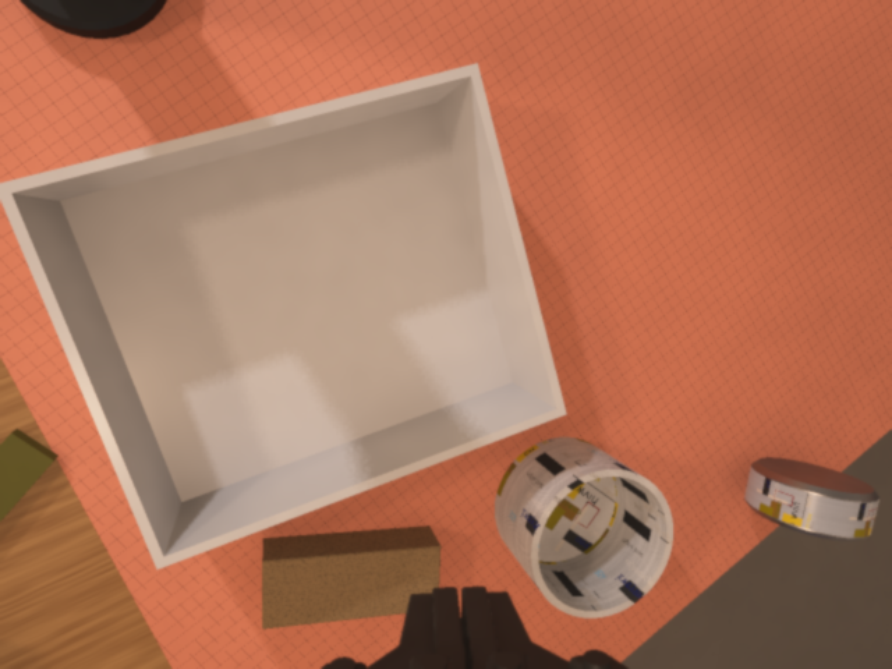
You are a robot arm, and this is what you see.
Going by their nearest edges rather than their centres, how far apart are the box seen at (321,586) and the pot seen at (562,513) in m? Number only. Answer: 0.048
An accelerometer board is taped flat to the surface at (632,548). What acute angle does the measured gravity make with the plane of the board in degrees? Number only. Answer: 0
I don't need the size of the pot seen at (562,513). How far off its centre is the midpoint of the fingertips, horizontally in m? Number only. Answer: 0.198
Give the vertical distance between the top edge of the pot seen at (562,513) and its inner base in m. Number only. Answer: 0.067
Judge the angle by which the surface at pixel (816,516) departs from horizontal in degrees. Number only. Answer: 38
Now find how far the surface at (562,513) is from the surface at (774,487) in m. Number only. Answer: 0.152
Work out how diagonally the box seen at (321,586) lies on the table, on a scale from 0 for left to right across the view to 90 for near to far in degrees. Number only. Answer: 2
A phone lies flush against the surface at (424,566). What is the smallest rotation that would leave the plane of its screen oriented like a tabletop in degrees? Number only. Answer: 0
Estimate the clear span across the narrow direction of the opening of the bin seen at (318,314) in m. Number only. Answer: 0.192
